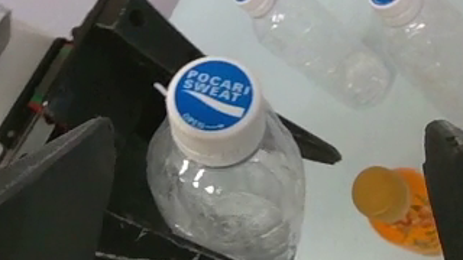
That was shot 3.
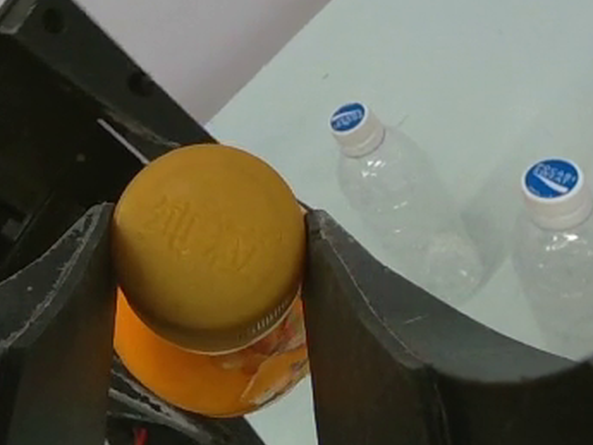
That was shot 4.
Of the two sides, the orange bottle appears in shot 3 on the right.
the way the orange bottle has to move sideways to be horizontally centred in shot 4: right.
